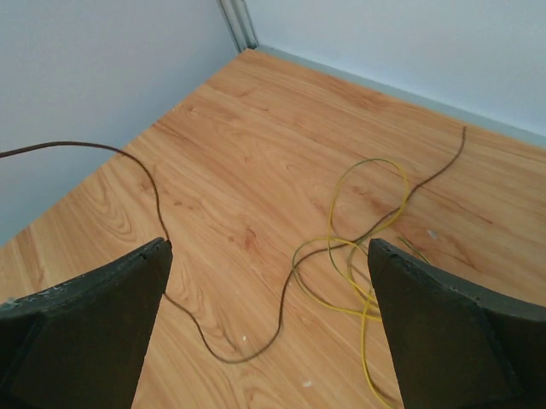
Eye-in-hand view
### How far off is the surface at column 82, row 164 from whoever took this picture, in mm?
509 millimetres

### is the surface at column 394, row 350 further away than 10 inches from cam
No

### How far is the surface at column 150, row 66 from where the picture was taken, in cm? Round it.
51 centimetres

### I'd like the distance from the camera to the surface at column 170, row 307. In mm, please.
324 millimetres

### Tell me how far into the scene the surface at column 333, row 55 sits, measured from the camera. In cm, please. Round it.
47 centimetres

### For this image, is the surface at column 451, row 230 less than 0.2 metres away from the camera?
No

